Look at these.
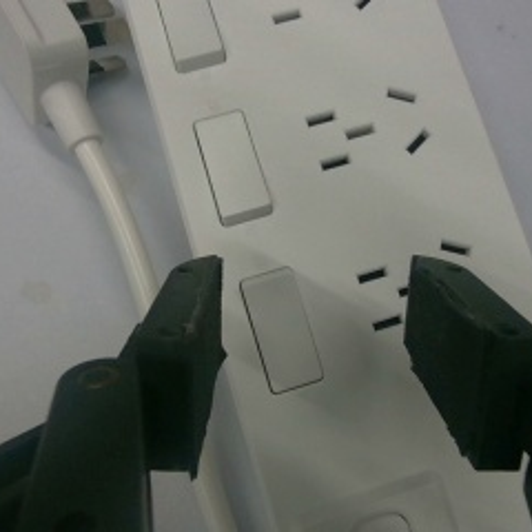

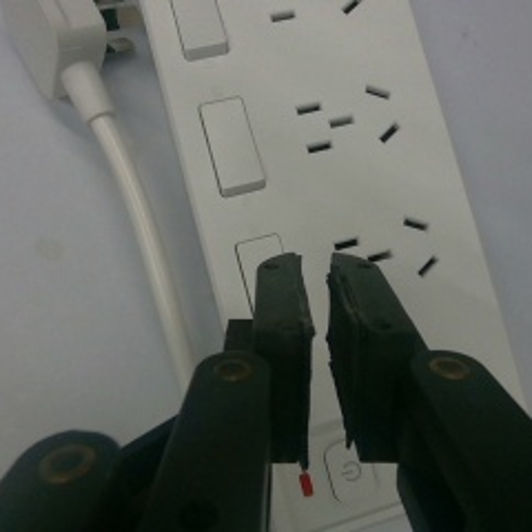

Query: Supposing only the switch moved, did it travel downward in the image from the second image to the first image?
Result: Yes.
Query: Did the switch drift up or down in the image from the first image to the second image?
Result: Up.
